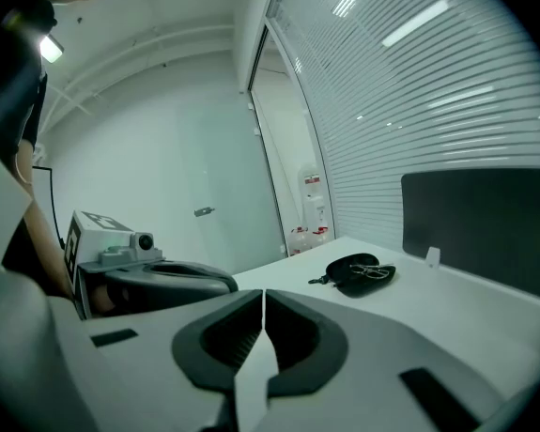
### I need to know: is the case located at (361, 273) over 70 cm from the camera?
no

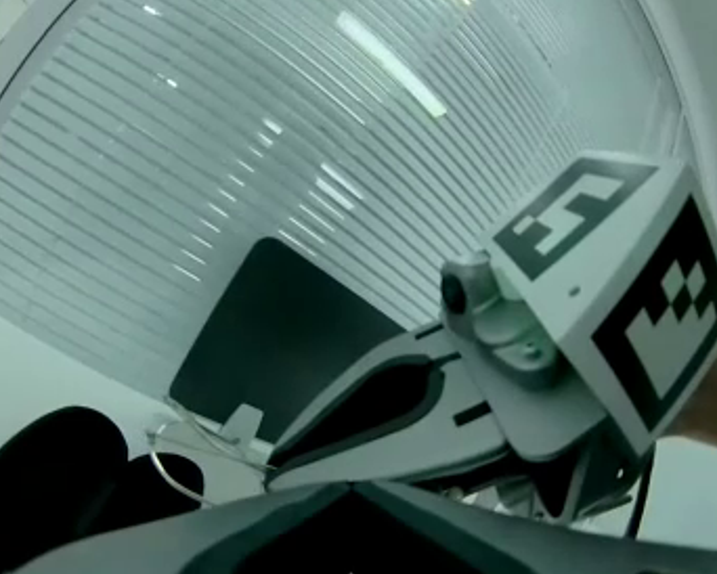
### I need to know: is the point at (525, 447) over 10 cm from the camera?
no

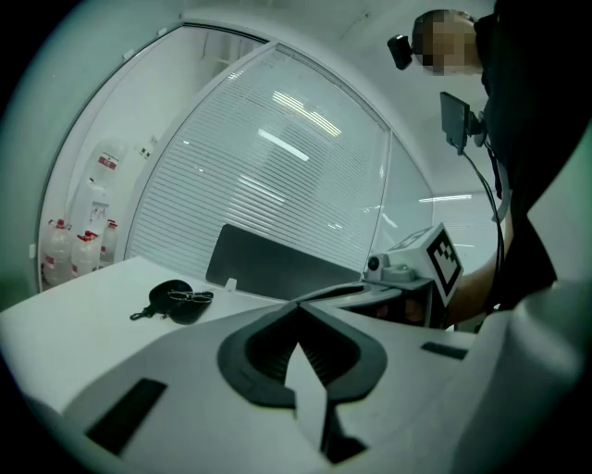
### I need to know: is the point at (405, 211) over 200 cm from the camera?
no

